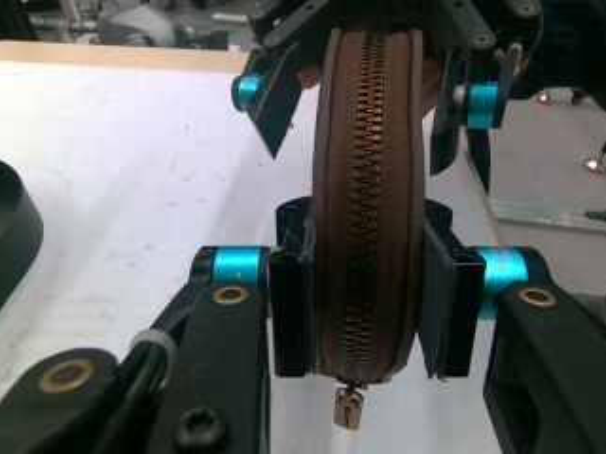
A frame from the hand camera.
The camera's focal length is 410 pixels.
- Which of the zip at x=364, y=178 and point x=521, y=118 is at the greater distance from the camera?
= point x=521, y=118
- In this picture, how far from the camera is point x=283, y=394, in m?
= 0.191
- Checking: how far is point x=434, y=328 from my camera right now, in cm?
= 8.0
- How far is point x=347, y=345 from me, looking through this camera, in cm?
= 9.3
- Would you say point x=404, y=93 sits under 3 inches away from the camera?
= no
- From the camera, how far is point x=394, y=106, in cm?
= 8.9
